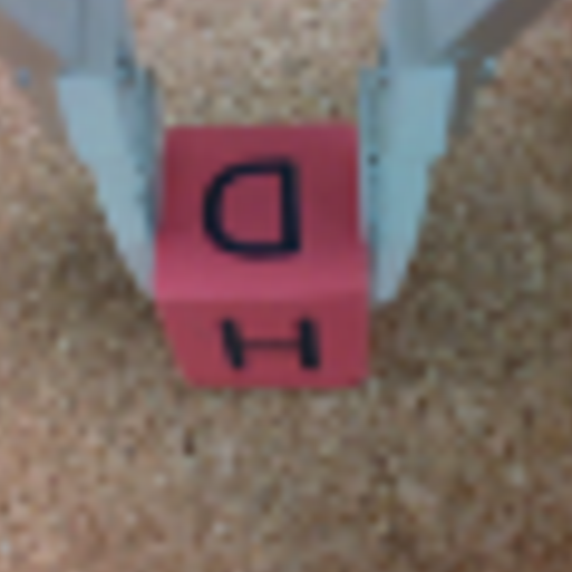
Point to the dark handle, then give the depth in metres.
I can't find the dark handle in this picture.
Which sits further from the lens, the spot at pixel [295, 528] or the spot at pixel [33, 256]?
The spot at pixel [33, 256].
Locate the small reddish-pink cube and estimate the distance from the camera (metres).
[266, 266], 0.163 m
